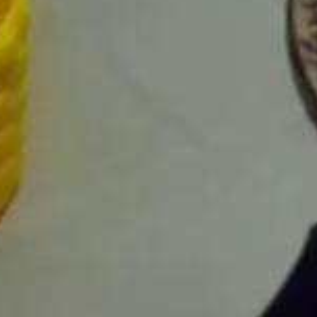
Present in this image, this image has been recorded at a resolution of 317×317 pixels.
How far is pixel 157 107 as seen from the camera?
41.6 cm

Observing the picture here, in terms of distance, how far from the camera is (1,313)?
0.362 meters

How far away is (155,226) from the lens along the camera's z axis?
1.240ft

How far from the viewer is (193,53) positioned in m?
0.433

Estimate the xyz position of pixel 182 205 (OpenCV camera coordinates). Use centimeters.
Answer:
(1.1, 2.2, 38.2)

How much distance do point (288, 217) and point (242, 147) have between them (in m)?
0.046

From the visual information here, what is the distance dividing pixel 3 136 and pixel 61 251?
68mm

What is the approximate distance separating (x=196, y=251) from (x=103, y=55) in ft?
0.429

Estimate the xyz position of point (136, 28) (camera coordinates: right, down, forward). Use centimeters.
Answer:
(-1.3, -7.2, 44.9)

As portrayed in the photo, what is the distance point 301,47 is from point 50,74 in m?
0.136

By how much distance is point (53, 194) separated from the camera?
1.292ft

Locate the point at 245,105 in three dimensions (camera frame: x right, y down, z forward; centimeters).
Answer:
(4.4, -2.7, 41.0)

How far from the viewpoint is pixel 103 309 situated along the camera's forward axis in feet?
1.174

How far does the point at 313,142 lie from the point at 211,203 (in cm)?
6.0

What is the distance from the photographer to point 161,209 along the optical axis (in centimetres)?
38.3

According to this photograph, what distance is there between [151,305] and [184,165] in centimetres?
7.5

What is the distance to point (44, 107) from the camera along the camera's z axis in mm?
425

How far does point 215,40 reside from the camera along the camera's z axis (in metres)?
0.437
